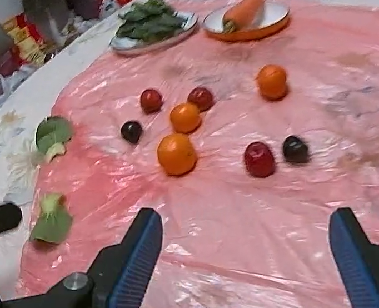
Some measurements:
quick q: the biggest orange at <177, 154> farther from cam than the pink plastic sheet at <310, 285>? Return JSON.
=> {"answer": true}
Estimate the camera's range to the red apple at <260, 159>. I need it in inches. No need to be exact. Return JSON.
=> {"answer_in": 13}
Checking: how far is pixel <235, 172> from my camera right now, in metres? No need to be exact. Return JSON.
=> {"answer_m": 0.35}
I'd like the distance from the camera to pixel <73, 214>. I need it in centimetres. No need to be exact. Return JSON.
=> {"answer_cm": 35}
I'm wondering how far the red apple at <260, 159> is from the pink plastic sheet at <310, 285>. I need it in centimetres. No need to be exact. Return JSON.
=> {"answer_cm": 14}
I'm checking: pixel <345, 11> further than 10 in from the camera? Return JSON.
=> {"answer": true}
